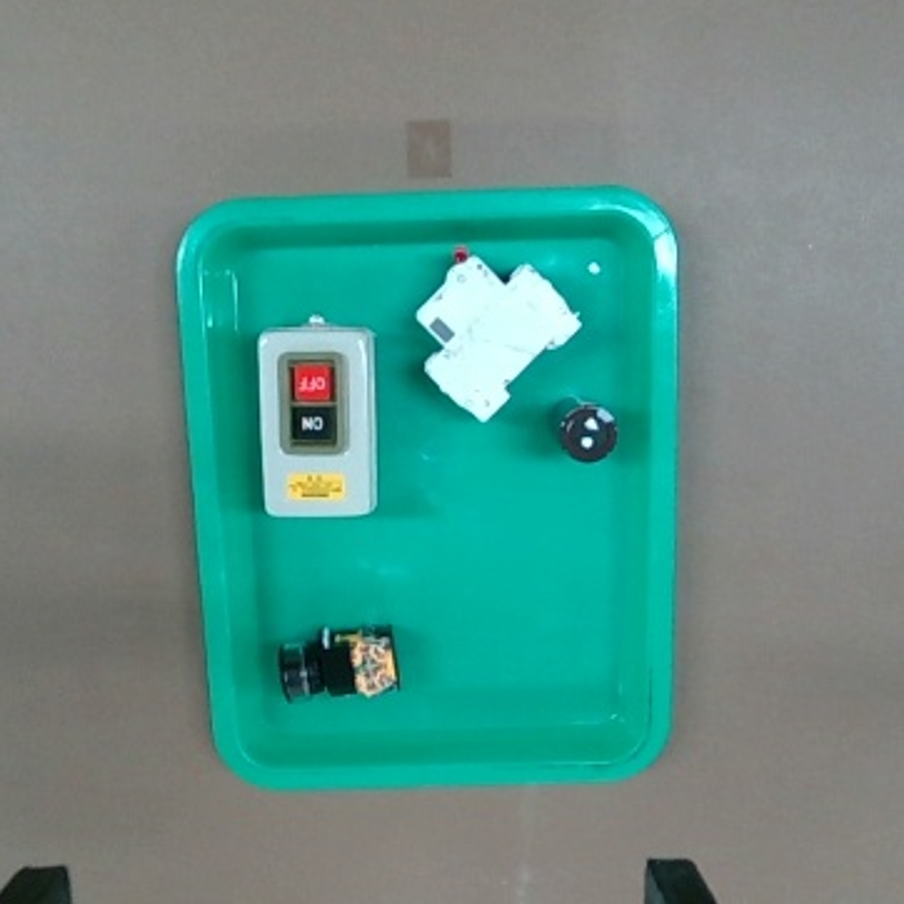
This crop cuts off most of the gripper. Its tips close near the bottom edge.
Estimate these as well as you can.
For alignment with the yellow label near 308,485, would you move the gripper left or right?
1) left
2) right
1) left
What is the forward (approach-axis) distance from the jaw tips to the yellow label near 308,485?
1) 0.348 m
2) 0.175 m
1) 0.348 m
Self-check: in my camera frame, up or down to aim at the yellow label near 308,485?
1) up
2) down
1) up
